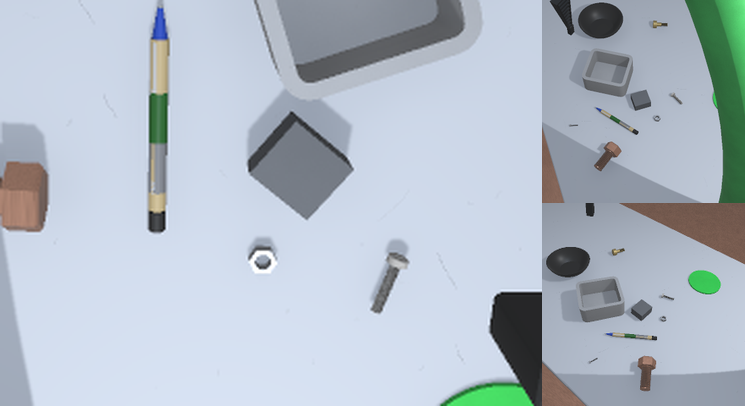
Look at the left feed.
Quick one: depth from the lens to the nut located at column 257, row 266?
approximately 43.7 centimetres
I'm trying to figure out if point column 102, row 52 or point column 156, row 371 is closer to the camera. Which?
point column 102, row 52
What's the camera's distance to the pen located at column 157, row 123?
approximately 40.2 centimetres
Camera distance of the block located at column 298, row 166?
approximately 40.3 centimetres
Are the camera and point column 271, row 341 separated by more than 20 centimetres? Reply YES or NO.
YES
